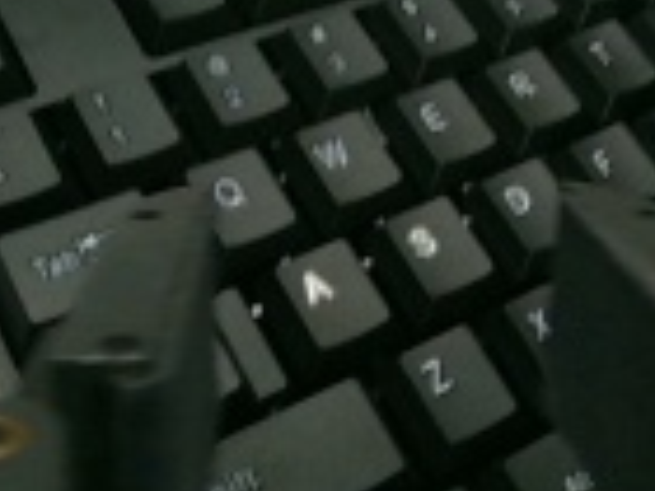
Q: From the camera's viewpoint, is pixel 334,353 closer in than pixel 582,390?
A: Nope
Q: How far is pixel 582,390 from pixel 222,109? No need to be exact. Answer in a sentence.
A: I get 8 centimeters.
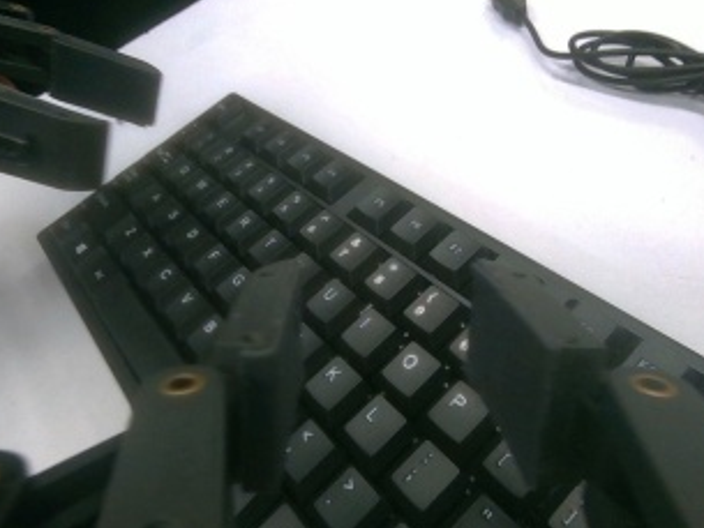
Q: From the camera's viewpoint, is pixel 640,38 closer in than pixel 455,423?
A: Nope
Q: How far is pixel 455,423 from pixel 379,121? No need to be exact. Answer in a sentence.
A: I get 17 centimeters.
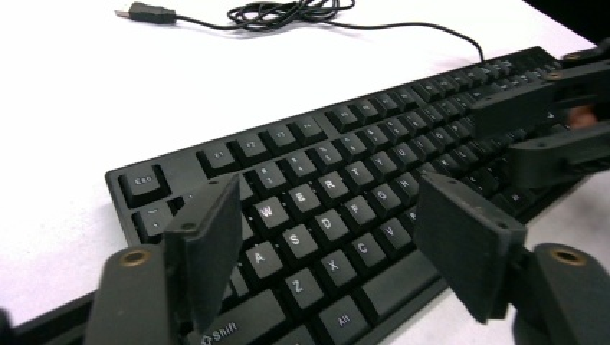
Q: From the camera's viewpoint, is pixel 289,72 closer in than pixel 397,207?
A: Nope
Q: How far is pixel 360,109 from pixel 590,85? No need to be exact. Answer in a sentence.
A: I get 12 centimeters.
